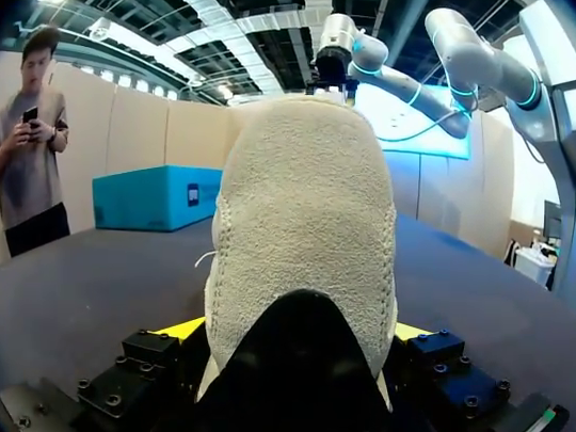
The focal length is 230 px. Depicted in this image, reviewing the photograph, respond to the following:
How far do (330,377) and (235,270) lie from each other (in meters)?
0.039

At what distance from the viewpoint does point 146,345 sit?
57mm

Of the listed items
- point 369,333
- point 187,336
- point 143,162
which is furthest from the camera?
point 143,162

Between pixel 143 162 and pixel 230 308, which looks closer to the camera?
pixel 230 308

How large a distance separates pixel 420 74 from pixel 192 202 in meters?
5.116

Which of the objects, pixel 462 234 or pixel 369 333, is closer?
pixel 369 333

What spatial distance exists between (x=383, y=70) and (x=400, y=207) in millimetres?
1733

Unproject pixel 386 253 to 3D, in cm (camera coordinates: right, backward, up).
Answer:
(2.9, -6.1, -1.1)

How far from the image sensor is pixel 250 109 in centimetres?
257.8

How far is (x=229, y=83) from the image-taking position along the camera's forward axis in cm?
494.1

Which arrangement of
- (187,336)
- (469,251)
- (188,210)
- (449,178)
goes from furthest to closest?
(449,178) → (188,210) → (469,251) → (187,336)

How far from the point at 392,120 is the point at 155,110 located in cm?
239.0

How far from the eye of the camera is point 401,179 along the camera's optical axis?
2021 millimetres

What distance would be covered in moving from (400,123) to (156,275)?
6.636ft

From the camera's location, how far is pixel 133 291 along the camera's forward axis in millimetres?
178

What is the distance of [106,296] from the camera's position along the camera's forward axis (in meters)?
0.160

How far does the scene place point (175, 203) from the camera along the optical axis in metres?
0.446

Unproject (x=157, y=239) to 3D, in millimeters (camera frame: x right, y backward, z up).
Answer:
(-248, -375, -39)

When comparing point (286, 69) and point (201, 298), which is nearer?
point (201, 298)

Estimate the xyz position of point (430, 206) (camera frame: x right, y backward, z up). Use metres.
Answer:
(1.423, -1.944, 0.126)

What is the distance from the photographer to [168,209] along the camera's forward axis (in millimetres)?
427

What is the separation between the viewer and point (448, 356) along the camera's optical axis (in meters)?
0.052
